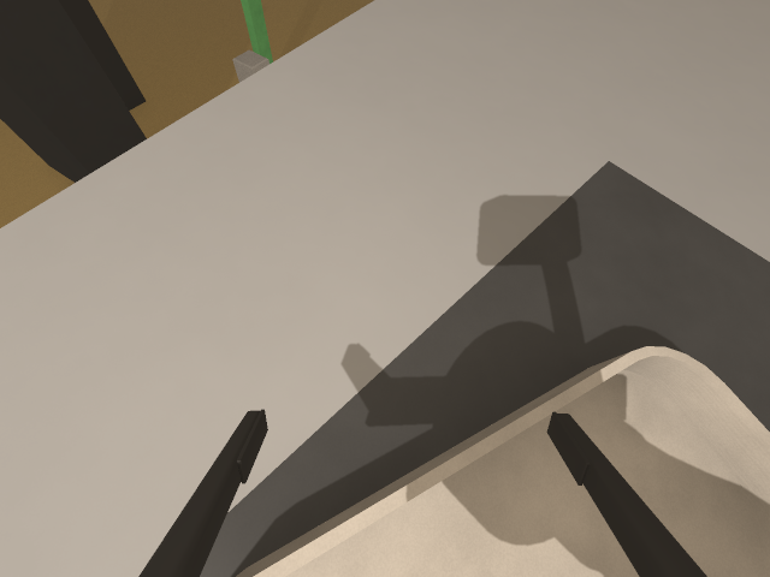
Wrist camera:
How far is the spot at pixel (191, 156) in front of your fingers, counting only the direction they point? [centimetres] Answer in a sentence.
In the gripper's forward direction, the gap from the tips to the spot at pixel (191, 156) measures 16.4 centimetres.
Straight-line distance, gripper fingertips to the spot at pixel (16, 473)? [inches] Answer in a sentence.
The distance from the fingertips to the spot at pixel (16, 473) is 6.6 inches.
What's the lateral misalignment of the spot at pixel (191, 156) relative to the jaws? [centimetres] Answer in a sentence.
The left/right gap between the gripper fingers and the spot at pixel (191, 156) measures 14.4 centimetres left.
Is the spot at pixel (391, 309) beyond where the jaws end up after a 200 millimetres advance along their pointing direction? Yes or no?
No.
